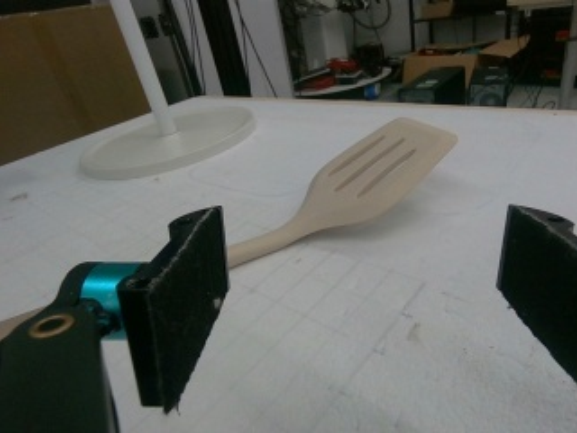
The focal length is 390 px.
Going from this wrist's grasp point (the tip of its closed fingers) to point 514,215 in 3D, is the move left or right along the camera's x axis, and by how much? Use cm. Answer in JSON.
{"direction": "right", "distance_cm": 3.7}

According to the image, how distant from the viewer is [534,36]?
230.7cm

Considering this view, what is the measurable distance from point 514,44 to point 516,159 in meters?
2.580

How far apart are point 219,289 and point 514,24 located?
3.169m

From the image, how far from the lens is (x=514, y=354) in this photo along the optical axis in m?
0.145

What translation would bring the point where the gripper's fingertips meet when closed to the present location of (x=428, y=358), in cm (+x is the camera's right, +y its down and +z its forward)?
(3.8, 5.1, 4.2)

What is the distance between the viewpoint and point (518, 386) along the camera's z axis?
0.438 ft

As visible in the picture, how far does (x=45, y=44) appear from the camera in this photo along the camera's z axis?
61.82 inches

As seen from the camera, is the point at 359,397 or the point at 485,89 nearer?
the point at 359,397

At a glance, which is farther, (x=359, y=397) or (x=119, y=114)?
(x=119, y=114)

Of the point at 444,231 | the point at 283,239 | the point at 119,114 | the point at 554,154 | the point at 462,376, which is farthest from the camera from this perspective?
the point at 119,114

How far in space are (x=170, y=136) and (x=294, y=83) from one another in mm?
2603

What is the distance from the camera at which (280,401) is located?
153mm

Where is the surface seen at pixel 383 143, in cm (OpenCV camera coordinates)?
(6.4, -4.9, 25.8)

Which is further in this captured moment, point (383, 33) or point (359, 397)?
point (383, 33)

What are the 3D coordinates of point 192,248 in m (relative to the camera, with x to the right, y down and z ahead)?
(-0.019, 0.006, 0.082)

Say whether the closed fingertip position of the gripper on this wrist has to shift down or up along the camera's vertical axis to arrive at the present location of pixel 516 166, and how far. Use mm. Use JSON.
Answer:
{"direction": "up", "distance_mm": 42}

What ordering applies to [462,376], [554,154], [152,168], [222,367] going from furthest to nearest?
[152,168] > [554,154] > [222,367] > [462,376]

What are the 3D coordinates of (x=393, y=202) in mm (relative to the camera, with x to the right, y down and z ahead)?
(60, -8, 219)

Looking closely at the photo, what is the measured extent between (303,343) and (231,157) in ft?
0.884

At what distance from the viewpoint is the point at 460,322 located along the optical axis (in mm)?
164

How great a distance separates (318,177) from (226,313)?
11.1cm

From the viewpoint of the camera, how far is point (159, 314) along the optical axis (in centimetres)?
6.7

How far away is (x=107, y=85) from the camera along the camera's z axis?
175.2 cm

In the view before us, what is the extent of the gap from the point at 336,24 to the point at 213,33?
6.474 ft

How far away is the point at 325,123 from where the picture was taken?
446 millimetres

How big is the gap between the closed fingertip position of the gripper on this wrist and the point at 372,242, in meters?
0.121
